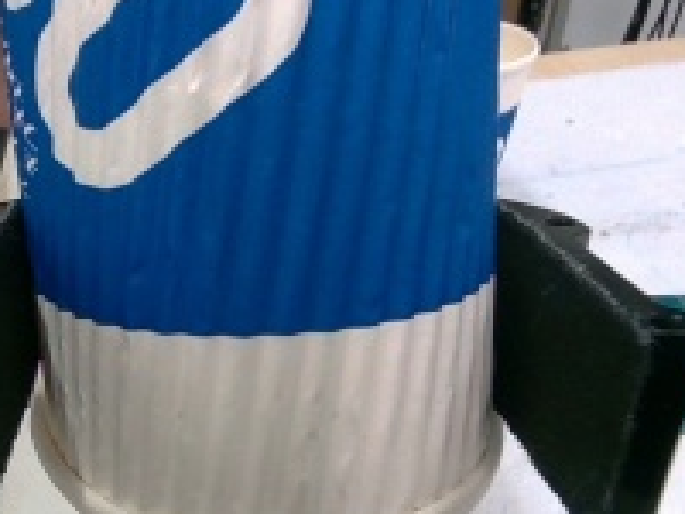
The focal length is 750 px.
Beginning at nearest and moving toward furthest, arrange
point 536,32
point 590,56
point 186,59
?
point 186,59 < point 590,56 < point 536,32

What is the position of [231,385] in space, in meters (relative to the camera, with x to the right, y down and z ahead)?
(-0.012, 0.014, 0.079)

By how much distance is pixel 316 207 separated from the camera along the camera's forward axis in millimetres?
77

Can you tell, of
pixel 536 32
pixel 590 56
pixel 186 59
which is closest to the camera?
pixel 186 59

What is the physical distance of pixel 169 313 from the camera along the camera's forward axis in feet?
0.254

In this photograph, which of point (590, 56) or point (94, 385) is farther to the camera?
point (590, 56)

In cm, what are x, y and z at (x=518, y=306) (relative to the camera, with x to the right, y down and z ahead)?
(2.2, 0.6, 10.1)

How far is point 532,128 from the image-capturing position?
0.505 m

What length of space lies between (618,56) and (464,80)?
59.1 cm

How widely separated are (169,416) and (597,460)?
0.046m

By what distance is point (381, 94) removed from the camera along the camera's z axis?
7.6 centimetres

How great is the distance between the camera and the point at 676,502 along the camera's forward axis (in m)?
0.261

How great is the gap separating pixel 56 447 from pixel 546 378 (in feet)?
0.203

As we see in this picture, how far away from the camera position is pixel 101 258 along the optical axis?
0.257ft

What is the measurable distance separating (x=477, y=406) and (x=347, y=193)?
0.113ft

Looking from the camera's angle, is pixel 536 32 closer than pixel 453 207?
No

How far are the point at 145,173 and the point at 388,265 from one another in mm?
27

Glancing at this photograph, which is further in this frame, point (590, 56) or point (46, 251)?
point (590, 56)

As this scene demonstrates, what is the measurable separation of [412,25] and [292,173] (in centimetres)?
1.8

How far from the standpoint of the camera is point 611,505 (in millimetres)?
84

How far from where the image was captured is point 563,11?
208.0 cm

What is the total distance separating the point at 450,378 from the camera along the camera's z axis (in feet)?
0.294

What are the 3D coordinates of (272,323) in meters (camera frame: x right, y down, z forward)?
(-0.008, 0.007, 0.078)
